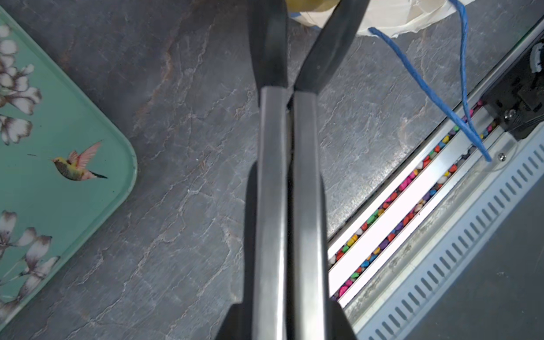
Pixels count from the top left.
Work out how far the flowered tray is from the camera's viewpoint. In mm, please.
324 mm

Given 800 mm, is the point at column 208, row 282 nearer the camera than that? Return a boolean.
true

